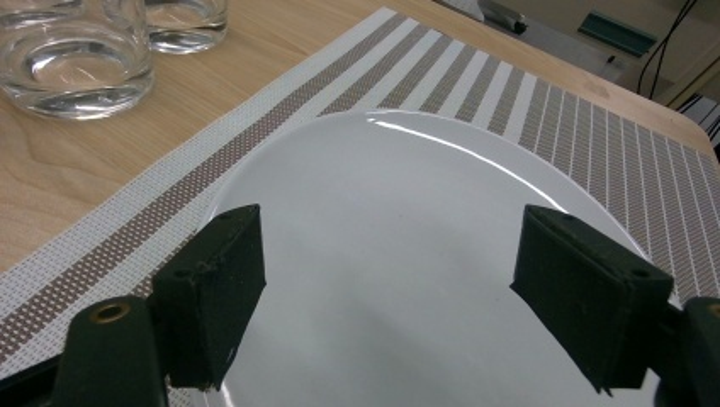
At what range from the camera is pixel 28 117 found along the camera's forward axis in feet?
0.54

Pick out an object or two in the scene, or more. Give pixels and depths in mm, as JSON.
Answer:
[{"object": "white plate", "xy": [408, 255], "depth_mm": 161}]

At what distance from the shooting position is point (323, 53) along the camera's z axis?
256mm

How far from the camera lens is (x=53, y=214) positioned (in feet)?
0.46

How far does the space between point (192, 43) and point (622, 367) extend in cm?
24.9

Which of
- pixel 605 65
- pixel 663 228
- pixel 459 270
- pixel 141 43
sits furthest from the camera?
pixel 605 65

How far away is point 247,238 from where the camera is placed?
0.281 feet

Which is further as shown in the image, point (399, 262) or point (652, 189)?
point (652, 189)

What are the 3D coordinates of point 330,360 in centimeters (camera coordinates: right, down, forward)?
(-1.0, 5.4, 12.6)

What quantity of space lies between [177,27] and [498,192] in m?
0.21

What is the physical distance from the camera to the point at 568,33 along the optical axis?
119.7 cm

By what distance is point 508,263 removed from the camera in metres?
0.17

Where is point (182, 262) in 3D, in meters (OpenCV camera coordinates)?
(-0.033, 0.011, 0.069)

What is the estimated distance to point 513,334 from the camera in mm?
149

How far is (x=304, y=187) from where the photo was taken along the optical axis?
6.50 inches

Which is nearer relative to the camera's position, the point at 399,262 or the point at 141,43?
the point at 399,262

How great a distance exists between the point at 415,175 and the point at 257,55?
0.13m

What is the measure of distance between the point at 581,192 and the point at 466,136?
0.07 m
